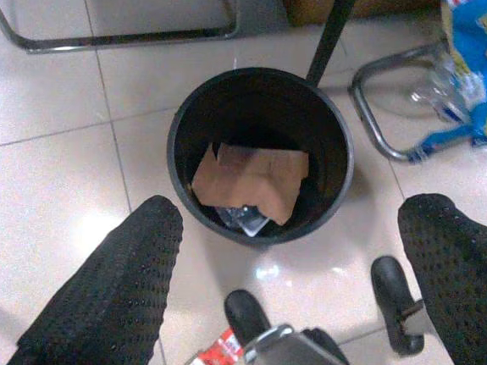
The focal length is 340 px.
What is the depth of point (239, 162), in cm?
67.0
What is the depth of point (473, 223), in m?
0.075
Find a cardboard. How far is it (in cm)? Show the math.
Pixel: (260, 177)
Opposite edges: (200, 164), (299, 190)
Apparent size = sqrt((299 - 200)**2 + (190 - 164)**2) = 102 px
Real size ~ 18.9 cm
Depth = focal length * real size / apparent size = 340 * 18.9 / 102 = 63.0 cm
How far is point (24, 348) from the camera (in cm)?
5.5
